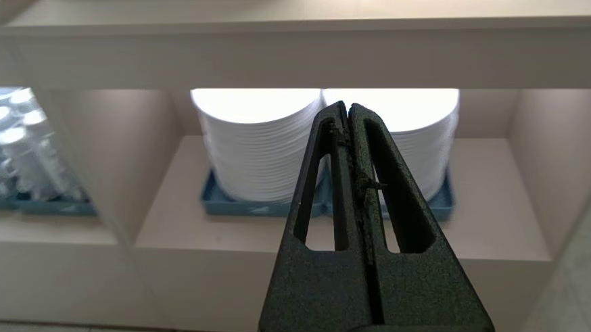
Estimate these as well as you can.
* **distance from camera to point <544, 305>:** 118.0 cm.
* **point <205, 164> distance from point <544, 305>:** 96.6 cm.
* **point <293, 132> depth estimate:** 81.0 cm.
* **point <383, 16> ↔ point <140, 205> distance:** 65.9 cm.
